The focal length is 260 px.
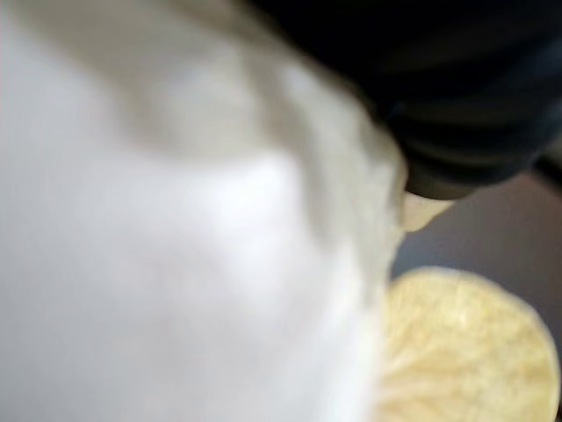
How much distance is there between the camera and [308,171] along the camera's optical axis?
0.290 feet

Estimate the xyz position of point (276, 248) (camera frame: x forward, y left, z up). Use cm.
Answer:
(6.2, 0.3, -0.7)

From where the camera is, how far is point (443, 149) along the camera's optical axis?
7.2cm

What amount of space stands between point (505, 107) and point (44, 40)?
0.094 metres

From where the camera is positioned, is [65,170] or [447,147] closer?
[65,170]

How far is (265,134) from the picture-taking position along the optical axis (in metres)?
0.084

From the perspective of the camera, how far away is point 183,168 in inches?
1.75

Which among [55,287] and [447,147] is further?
[447,147]

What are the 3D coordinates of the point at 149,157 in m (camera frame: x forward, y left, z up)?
(0.043, 0.023, 0.010)

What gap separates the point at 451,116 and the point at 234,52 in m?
0.058

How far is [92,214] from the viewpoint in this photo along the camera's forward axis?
4.1cm

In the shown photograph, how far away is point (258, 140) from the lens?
0.083 metres

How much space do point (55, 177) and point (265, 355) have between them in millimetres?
62

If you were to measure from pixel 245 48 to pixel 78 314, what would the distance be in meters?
0.062

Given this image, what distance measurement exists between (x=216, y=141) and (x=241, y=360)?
6.0cm

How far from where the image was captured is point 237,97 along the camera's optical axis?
7.4 centimetres

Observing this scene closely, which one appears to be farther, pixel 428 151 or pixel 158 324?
pixel 428 151

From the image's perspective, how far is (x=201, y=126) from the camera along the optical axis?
0.083 meters

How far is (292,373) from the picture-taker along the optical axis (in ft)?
0.242

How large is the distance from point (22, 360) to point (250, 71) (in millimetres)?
69

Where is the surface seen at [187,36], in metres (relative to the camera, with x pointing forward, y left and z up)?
(0.064, 0.024, 0.044)
